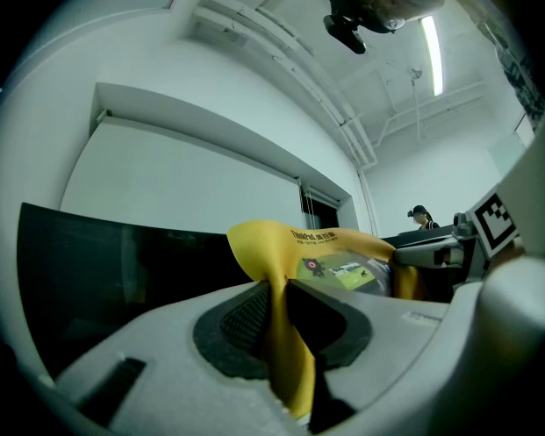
depth to point <217, 178>: 58.5 centimeters
sensor-to-point <310, 123> distance: 128.1 centimeters
point <181, 222> camera distance: 44.8 centimeters
depth reading for point <206, 173>: 55.5 centimeters
depth reading for point <363, 260>: 16.4 centimeters
depth reading for point <267, 210>: 74.4 centimeters
lens-to-point <308, 125> distance: 121.4 centimeters
